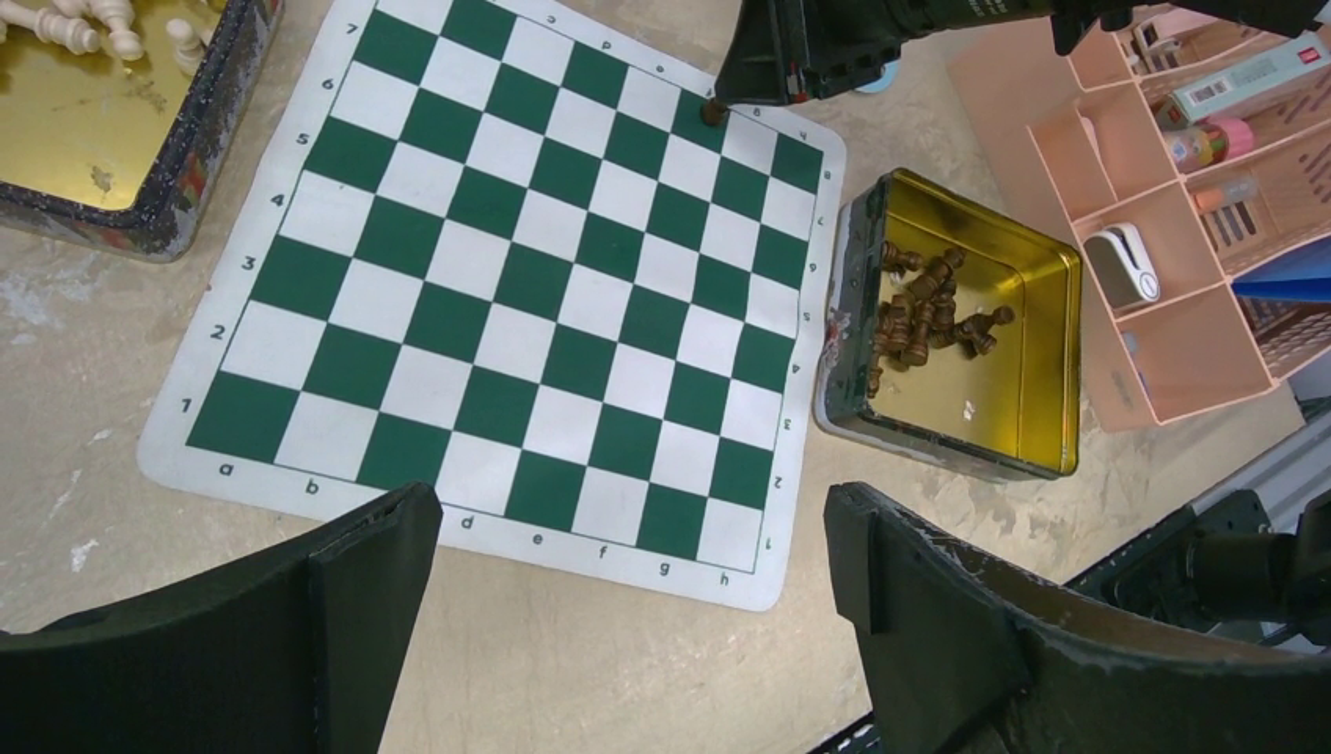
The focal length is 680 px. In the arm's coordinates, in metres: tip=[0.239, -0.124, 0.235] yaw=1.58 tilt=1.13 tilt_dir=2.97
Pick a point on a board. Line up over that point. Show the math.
Board: pixel (506, 322)
Going straight down, the gripper lands at: (509, 538)
Error right in the picture ~ -0.010 m
Error up in the picture ~ 0.115 m
Picture right, in the arm's axes = (cos(yaw), sin(yaw)) = (cos(1.58), sin(1.58)) = (-0.009, 1.000)
Picture up, in the arm's axes = (-sin(yaw), cos(yaw)) = (-1.000, -0.009)
Move = error right * picture right + error up * picture up = -0.010 * (-0.009, 1.000) + 0.115 * (-1.000, -0.009) = (-0.115, -0.011) m
Goal = tip + move = (0.239, -0.124) + (-0.115, -0.011) = (0.124, -0.135) m
Length of the move = sqrt((-0.115)**2 + (-0.011)**2) = 0.116 m
Lined up before the move (within 0.02 m)? 0.116 >= 0.02, so no
